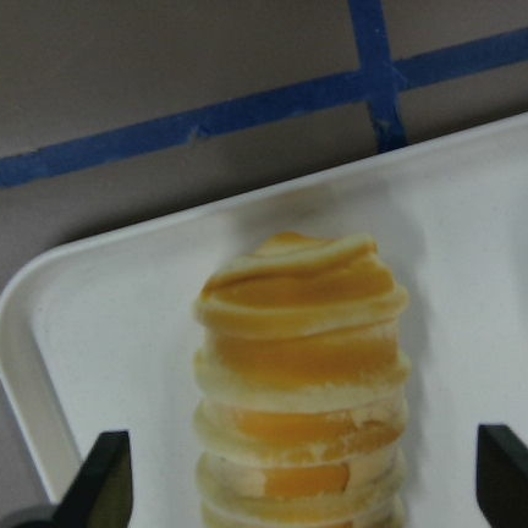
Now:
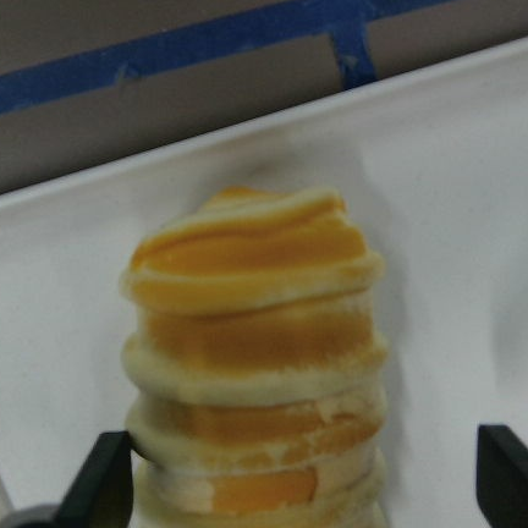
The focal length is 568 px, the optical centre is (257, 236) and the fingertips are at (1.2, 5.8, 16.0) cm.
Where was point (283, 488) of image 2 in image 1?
[322, 480]
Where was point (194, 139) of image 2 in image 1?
[254, 192]
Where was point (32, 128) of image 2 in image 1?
[119, 178]
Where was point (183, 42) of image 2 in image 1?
[245, 108]
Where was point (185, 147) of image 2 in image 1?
[245, 198]
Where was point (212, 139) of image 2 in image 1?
[268, 193]
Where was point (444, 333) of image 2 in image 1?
[459, 352]
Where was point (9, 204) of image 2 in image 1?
[100, 243]
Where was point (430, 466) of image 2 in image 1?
[444, 465]
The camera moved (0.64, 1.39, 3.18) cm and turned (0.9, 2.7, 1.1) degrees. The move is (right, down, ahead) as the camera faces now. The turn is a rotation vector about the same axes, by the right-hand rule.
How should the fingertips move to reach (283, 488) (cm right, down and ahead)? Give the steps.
Match in image 1: (322, 480)
Lens distortion: small
With the camera's turn undone = (322, 480) rotated by (-0.9, -2.7, -1.1) degrees = (300, 488)
Shift in x = 300 − 283 = 17 px
Pixels from centre = 300 − 257 = 43 px
Depth = (focal length × move right − pixels from centre × move ahead) ÷ shift = (568 × 0.64 − 43 × 3.18) ÷ 17 = (363.52 − 136.74) ÷ 17 = 226.78 ÷ 17 = 13.3 cm
Right of the camera = (x − centre x) × depth ÷ focal length = (283 − 257) × 13.3 ÷ 568 = 0.6 cm
Down from the camera = (y − centre y) × depth ÷ focal length = (488 − 236) × 13.3 ÷ 568 = 5.9 cm
From the fingertips = (right, down, depth) − fingertips = (0.6, 5.9, 13.3) − (1.2, 5.8, 16.0) = (-0.6, 0.1, -2.7) cm
Between the fingers? maybe
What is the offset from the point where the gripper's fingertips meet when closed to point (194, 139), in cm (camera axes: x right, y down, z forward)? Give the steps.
Match in image 1: (254, 192)
Lens distortion: small
With the camera's turn undone = (254, 192) rotated by (-0.9, -2.7, -1.1) degrees = (226, 201)
Shift in y = 201 − 139 = 62 px
Pixels from centre = 201 − 236 = -35 px
Depth = (focal length × move down − pixels from centre × move ahead) ÷ shift = (568 × 1.39 − (-35) × 3.18) ÷ 62 = (789.52 − (-111.3)) ÷ 62 = 900.82 ÷ 62 = 14.5 cm
Right of the camera = (x − centre x) × depth ÷ focal length = (194 − 257) × 14.5 ÷ 568 = -1.6 cm
Down from the camera = (y − centre y) × depth ÷ focal length = (139 − 236) × 14.5 ÷ 568 = -2.5 cm
From the fingertips = (right, down, depth) − fingertips = (-1.6, -2.5, 14.5) − (1.2, 5.8, 16.0) = (-2.8, -8.3, -1.5) cm
Between the fingers? no
